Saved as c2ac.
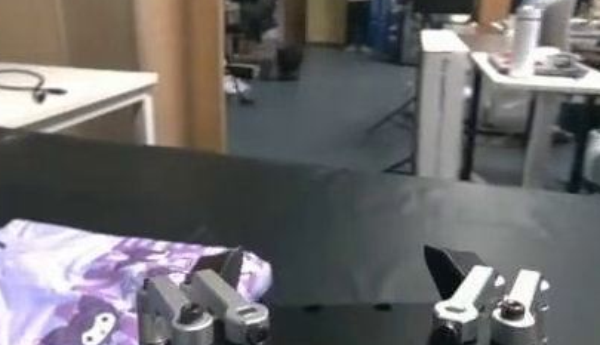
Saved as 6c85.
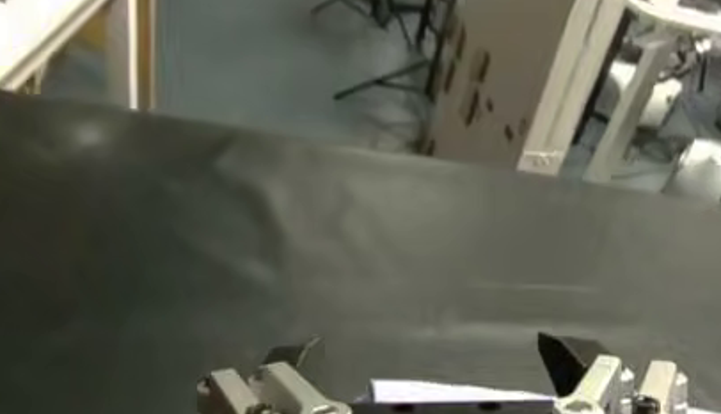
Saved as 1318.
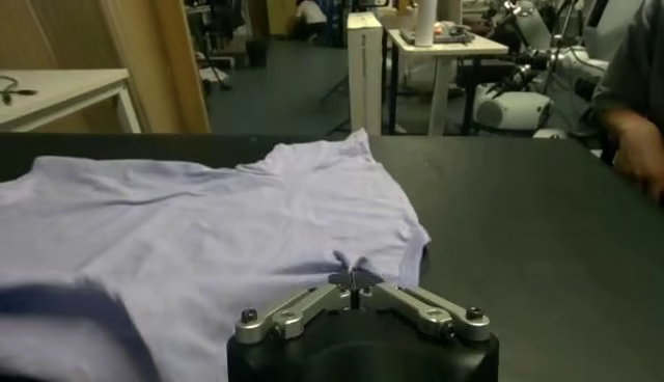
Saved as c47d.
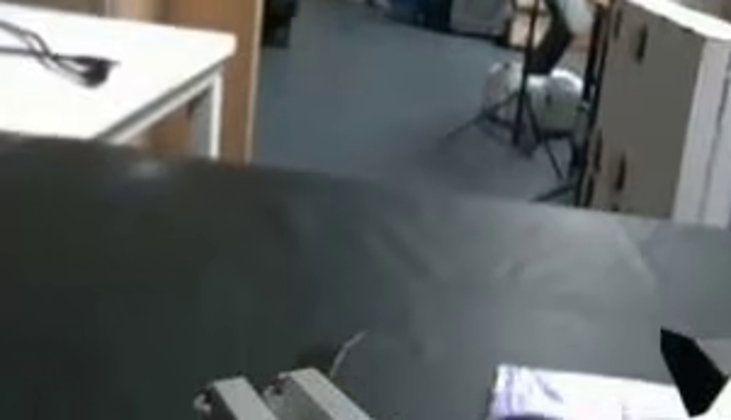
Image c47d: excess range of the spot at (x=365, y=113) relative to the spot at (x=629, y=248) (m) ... 3.31
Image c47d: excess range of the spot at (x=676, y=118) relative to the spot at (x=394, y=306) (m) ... 0.89
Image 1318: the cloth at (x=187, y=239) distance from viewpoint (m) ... 0.34
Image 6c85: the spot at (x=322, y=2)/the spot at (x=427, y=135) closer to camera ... spot at (x=427, y=135)
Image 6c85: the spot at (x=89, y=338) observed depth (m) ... 0.29
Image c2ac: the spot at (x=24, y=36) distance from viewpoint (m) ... 2.37
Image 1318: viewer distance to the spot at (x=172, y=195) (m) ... 0.42
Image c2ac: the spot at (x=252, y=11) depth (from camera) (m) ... 5.80
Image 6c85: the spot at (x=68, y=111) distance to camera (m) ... 0.44
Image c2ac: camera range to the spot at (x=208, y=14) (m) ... 2.31
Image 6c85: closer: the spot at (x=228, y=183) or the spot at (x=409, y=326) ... spot at (x=409, y=326)
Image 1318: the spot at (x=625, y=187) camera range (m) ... 0.42
